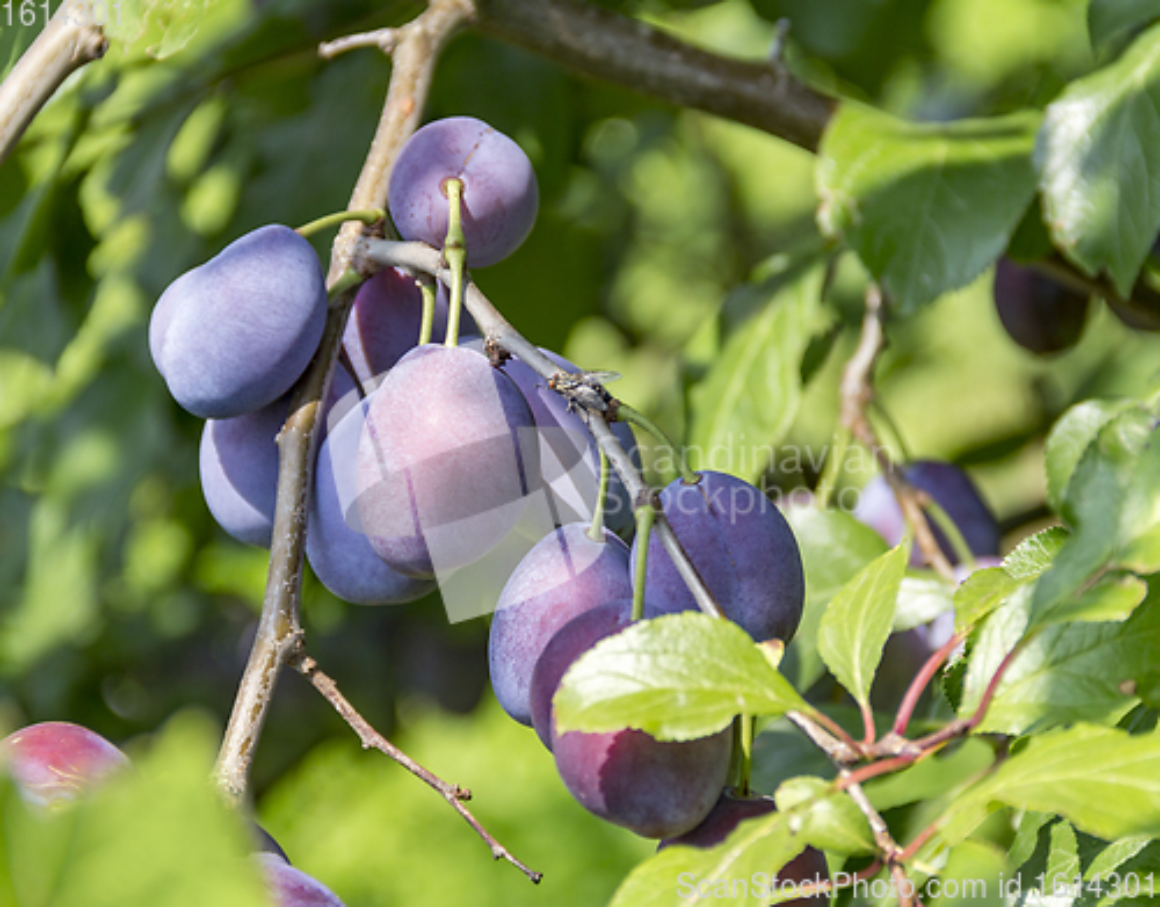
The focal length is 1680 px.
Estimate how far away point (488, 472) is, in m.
0.34
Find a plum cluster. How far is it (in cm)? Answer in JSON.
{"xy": [479, 474], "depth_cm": 34.3}
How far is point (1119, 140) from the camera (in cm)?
45.1
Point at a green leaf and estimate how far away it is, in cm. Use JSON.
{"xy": [671, 680], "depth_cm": 28.6}
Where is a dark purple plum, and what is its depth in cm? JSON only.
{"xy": [627, 755], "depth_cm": 30.8}
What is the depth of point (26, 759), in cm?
32.1
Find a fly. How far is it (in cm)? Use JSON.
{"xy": [585, 388], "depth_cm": 32.0}
